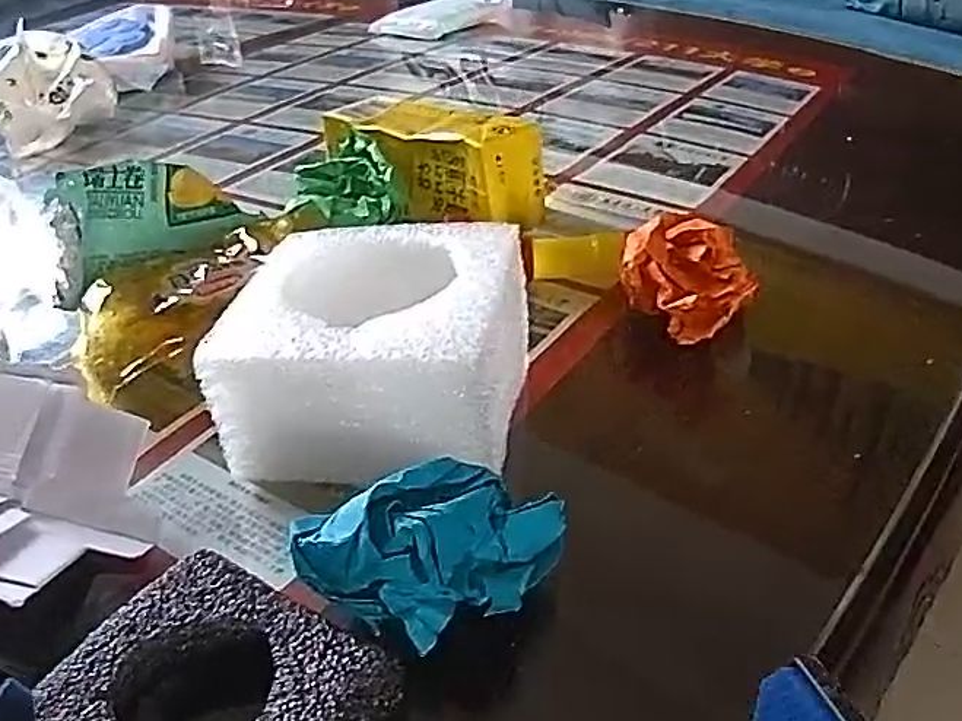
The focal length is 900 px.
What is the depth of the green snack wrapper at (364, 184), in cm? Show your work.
Real size: about 4.2 cm
Edges: (315, 212), (394, 167)
Size in the image = sqrt((394 - 315)^2 + (212 - 167)^2) = 91 px
Depth = focal length * real size / size in the image = 900 * 4.2 / 91 = 41.5 cm
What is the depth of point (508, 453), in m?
0.29
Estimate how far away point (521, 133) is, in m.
0.38
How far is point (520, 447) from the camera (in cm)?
29.1
